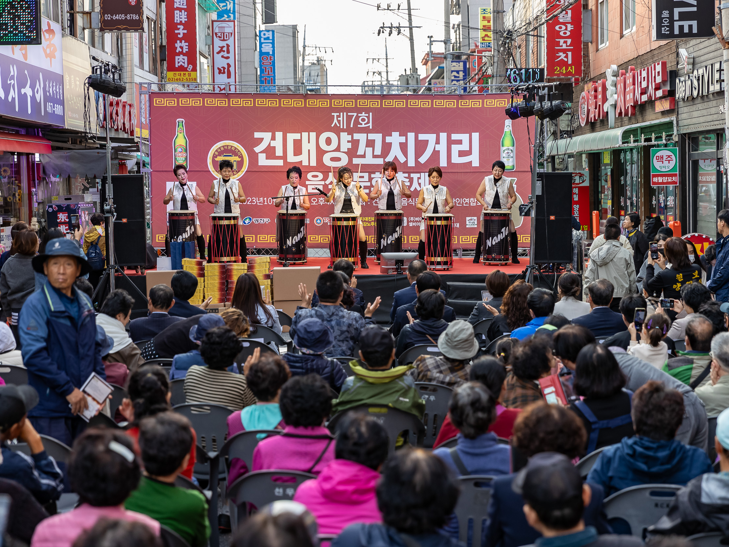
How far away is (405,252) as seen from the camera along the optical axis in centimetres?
1299

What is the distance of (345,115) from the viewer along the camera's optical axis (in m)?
14.3

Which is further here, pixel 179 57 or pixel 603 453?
pixel 179 57

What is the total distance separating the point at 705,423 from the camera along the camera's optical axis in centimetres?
369

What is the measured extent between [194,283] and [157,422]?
12.2ft

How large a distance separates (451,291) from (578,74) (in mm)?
10259

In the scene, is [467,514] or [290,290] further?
[290,290]

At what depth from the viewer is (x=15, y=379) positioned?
5056 mm

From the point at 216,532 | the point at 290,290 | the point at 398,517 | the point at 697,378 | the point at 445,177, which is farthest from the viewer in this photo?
the point at 445,177

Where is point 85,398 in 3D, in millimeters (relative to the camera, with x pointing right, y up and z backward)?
(-1395, -625, -4096)

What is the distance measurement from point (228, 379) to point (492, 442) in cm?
172

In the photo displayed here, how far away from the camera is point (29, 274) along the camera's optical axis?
793 centimetres

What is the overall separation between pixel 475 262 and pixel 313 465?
32.9ft

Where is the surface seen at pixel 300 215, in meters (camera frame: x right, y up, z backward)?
(-0.96, 0.88, -12.35)

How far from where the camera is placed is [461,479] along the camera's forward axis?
2.96 meters

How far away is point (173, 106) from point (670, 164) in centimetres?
842

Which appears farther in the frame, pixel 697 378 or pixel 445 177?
pixel 445 177

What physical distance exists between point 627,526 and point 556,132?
44.1ft

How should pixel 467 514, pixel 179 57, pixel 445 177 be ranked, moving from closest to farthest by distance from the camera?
pixel 467 514 < pixel 445 177 < pixel 179 57

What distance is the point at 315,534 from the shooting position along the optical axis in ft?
8.28

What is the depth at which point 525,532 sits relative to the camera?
265 cm

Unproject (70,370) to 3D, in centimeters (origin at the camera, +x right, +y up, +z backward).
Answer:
(-152, -50, -423)

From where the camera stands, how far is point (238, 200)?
12.5m
